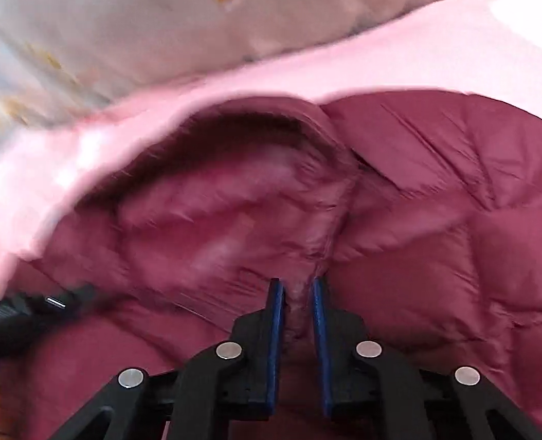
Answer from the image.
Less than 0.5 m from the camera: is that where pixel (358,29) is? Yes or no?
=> yes
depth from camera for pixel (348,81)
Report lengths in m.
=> Its depth is about 0.227 m.
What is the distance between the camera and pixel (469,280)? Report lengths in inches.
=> Roughly 3.5 in from the viewpoint.
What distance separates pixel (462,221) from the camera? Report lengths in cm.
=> That's 10.8 cm.
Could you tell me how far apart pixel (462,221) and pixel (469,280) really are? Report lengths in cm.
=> approx 2.9 cm
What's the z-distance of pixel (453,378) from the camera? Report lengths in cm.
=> 6.2 cm from the camera.
